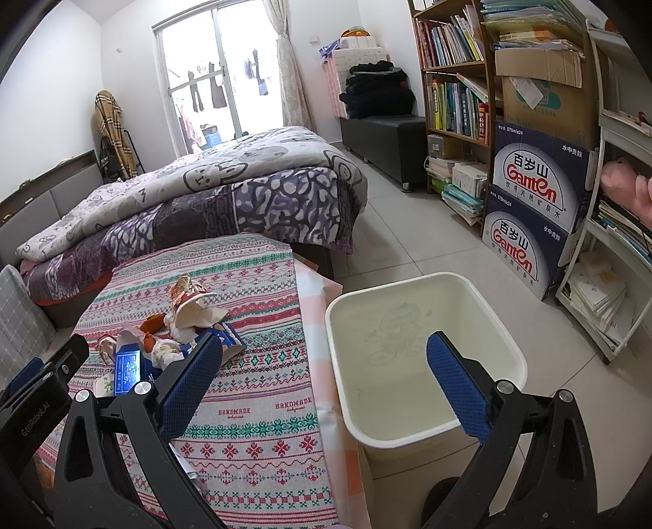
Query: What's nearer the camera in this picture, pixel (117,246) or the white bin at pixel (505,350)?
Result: white bin at pixel (505,350)
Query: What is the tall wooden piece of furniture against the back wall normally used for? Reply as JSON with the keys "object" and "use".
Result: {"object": "bookcase", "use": "storing and displaying books"}
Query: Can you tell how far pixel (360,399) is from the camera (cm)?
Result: 40.3
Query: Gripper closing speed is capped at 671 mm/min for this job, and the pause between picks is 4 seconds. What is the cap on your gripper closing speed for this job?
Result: The gripper closing speed is capped at 671 mm/min.
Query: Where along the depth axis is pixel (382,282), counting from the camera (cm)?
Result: 75.8
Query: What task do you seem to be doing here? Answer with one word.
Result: Tidying
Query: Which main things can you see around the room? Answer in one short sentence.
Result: I can see a bed, a patterned cloth with a pile of small items on it, an empty tub, shelves of books, stacked boxes and a window.
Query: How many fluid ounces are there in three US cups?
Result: Three US cups equal 24 US fluid ounces.
